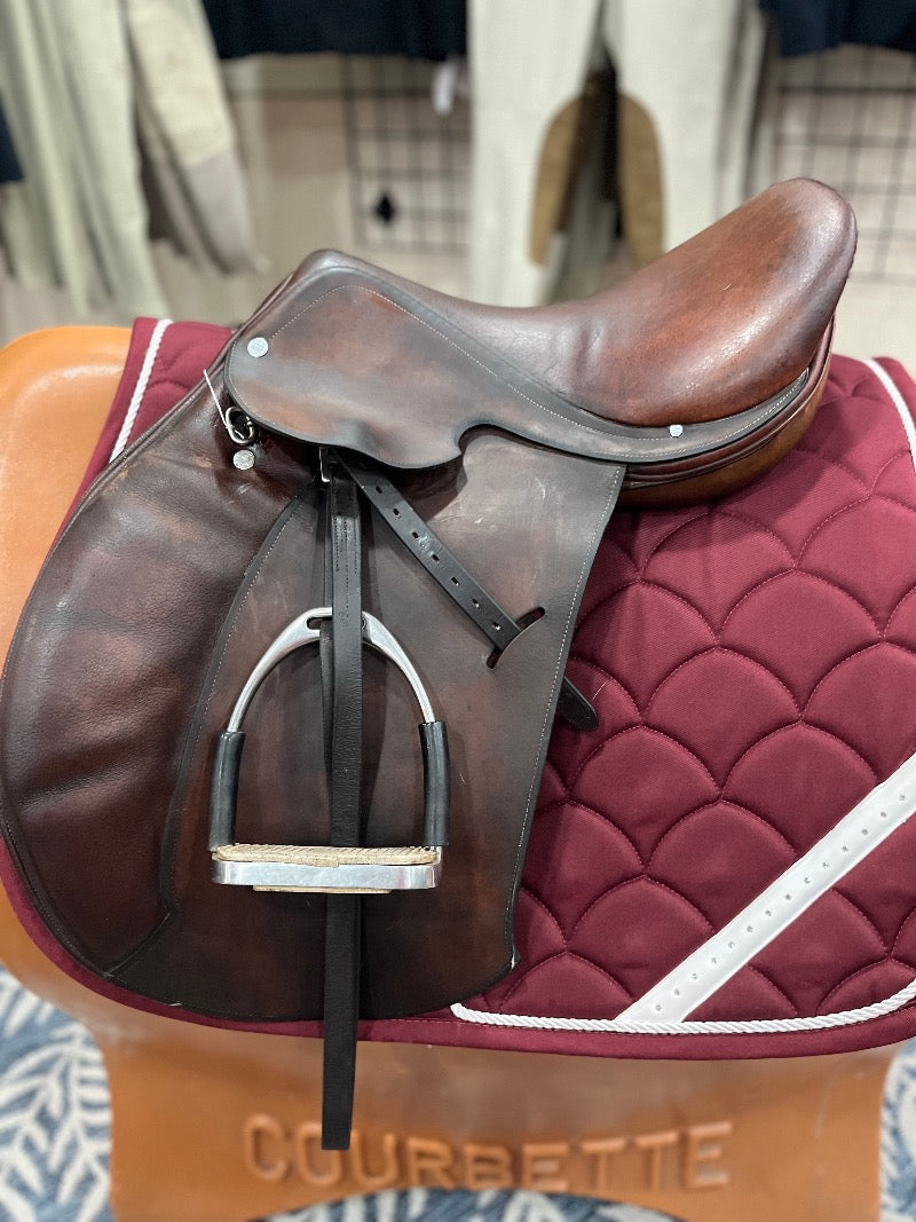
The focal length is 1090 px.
Question: please estimate depth for the black leather strap at (x=341, y=806)
Answer: 671 millimetres.

Question: Q: distance between the black leather strap at (x=341, y=806) and the saddle seat at (x=573, y=356)?
Answer: 344 millimetres.

Question: what depth is the saddle seat at (x=573, y=356) at
Answer: 755 millimetres.

